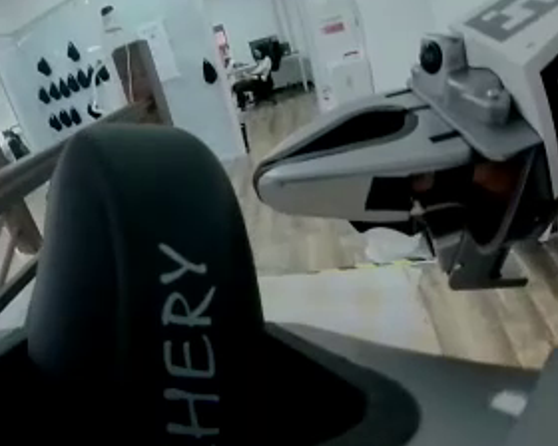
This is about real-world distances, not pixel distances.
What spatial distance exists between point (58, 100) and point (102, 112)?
0.68 metres

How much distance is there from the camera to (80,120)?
3.02 m

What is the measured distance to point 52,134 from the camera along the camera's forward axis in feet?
10.11

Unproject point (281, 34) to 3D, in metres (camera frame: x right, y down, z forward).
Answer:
(0.287, -3.501, 5.241)

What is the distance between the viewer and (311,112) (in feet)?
14.48

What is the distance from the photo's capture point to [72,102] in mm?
2884

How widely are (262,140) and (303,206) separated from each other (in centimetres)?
376.5

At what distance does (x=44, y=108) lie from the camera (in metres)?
2.88

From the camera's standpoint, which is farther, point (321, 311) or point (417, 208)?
point (321, 311)

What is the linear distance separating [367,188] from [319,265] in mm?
1763

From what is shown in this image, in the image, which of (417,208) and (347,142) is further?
(347,142)

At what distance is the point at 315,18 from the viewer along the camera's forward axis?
2010mm

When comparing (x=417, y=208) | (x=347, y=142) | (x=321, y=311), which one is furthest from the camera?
(x=321, y=311)

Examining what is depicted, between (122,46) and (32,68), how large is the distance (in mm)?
3064

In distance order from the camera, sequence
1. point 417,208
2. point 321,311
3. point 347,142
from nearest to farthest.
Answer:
point 417,208
point 347,142
point 321,311

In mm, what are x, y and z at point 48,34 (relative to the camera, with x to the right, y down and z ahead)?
(-2568, -2307, 2398)

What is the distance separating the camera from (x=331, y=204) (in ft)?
0.52

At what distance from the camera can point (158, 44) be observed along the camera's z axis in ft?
8.71

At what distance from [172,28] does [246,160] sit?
5.367ft

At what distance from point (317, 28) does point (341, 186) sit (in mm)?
2363

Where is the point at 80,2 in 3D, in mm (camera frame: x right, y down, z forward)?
(-1995, -2511, 2278)

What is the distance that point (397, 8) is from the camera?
1.37m
